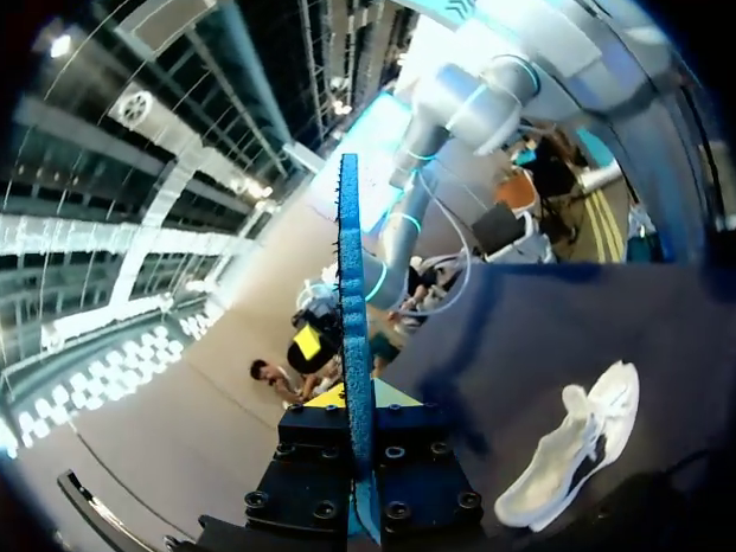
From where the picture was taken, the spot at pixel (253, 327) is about 2.53 m away.
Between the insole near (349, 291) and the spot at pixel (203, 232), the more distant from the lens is the spot at pixel (203, 232).
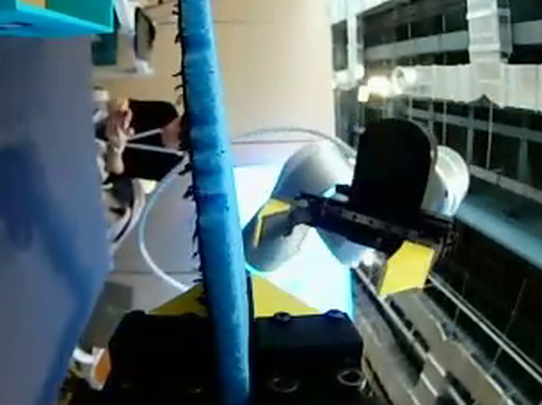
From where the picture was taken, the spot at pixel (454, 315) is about 5.01 m away.
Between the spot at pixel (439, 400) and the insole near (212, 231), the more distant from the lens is the spot at pixel (439, 400).
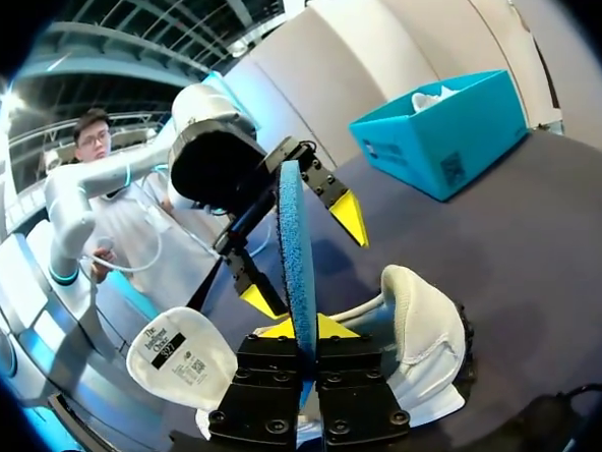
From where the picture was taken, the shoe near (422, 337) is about 0.08 m away.
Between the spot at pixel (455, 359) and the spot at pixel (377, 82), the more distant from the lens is the spot at pixel (377, 82).
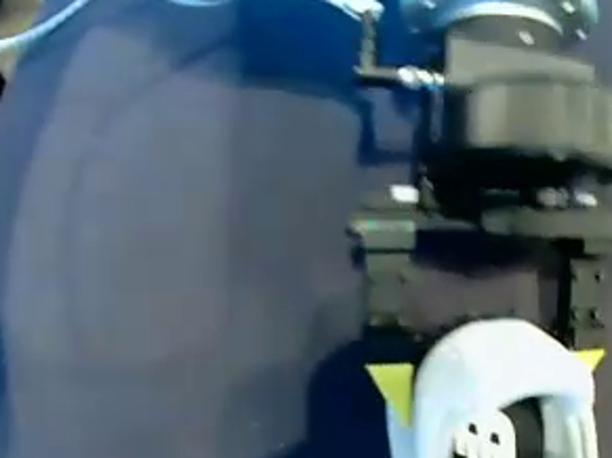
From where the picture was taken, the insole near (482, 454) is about 0.18 m away.
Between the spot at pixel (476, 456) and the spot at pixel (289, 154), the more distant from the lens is the spot at pixel (289, 154).
